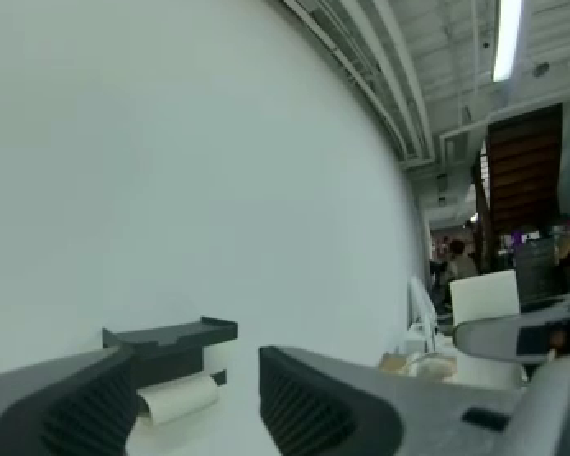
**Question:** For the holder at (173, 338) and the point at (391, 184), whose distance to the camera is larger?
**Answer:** The point at (391, 184) sits farther back.

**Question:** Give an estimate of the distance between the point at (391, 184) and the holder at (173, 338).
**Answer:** Approximately 2.56 m.

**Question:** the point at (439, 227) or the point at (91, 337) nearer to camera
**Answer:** I'd say the point at (91, 337).

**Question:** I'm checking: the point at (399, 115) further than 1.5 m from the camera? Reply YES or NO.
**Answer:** YES

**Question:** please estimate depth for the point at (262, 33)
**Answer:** I'd estimate 0.85 m.

